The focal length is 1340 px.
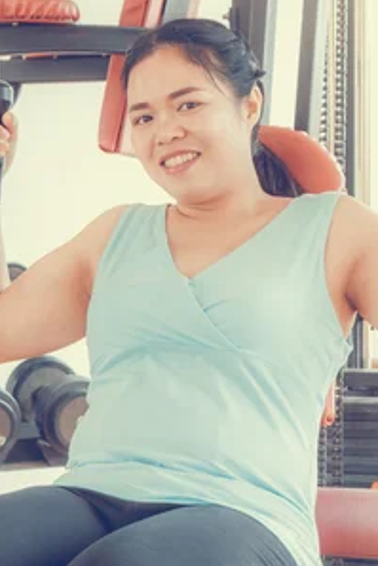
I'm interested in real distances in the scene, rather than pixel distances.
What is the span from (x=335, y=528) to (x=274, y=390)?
7.3 inches

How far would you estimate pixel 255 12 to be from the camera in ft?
6.12

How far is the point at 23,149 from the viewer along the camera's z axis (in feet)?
13.6

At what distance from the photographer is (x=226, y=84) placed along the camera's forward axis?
156 cm

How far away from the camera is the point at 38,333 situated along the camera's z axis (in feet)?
5.33

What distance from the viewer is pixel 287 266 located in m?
1.47

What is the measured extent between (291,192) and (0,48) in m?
0.69

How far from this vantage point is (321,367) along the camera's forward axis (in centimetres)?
148

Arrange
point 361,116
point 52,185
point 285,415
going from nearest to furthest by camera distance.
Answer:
point 285,415
point 361,116
point 52,185

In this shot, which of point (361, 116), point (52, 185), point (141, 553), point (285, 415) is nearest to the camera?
point (141, 553)

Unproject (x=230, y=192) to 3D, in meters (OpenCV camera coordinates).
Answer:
(0.05, -0.10, 1.57)

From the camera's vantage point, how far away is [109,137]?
5.88 feet

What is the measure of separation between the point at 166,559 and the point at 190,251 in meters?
0.45

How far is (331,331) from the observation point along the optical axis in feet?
4.87

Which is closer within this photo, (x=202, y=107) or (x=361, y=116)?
(x=202, y=107)

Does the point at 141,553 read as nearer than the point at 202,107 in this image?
Yes

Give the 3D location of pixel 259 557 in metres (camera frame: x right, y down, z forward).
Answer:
(0.07, 0.27, 1.29)

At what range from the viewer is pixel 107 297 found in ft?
5.01

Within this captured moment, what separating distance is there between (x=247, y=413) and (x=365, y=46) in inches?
49.0

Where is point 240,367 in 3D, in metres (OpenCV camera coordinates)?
(0.05, 0.09, 1.42)

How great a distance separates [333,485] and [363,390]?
0.26 m

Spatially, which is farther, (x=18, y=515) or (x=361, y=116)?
(x=361, y=116)

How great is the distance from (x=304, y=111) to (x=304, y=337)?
35 cm
